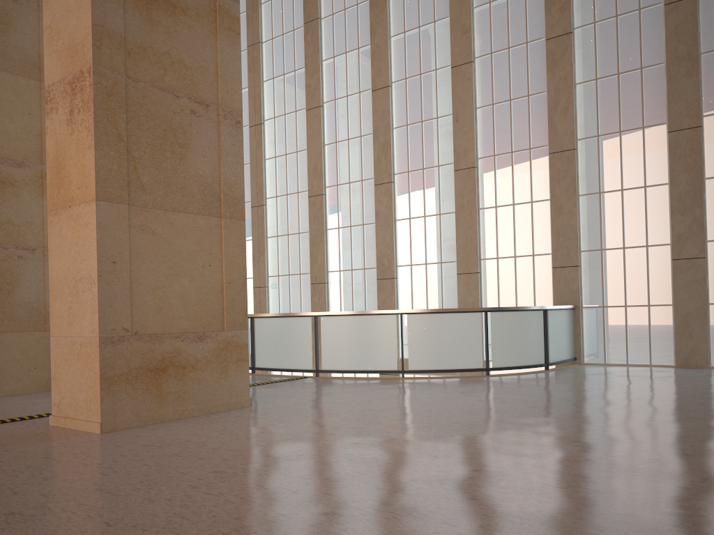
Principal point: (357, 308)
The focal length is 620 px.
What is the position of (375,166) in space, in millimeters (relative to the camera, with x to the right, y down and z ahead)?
(684, -5251, 22832)

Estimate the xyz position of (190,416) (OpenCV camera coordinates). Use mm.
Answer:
(-2853, 1852, 10543)

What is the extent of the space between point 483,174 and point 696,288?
24.1ft

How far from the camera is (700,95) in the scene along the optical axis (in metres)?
16.4

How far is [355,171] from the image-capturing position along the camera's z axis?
23572mm

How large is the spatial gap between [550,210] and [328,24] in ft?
39.6

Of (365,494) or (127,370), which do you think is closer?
(365,494)

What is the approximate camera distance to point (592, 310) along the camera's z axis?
18308mm

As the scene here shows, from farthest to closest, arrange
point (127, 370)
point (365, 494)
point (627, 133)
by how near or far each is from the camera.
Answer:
1. point (627, 133)
2. point (127, 370)
3. point (365, 494)

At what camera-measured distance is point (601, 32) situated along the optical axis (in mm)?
18083

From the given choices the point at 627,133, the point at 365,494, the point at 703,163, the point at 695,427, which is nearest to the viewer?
the point at 365,494

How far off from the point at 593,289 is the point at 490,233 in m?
3.80

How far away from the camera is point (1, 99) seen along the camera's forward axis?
14.6 metres

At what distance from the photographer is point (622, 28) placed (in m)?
17.7

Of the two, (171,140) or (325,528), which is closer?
(325,528)

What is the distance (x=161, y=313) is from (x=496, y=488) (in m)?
6.50

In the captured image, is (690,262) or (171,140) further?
(690,262)

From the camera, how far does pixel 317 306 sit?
24.6 m

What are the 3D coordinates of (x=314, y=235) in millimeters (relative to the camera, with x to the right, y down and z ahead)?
(-1714, -2913, 24661)

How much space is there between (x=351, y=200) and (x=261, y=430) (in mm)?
15709

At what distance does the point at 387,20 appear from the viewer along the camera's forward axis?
2245cm

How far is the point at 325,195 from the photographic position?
2444cm

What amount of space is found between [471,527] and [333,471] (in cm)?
218
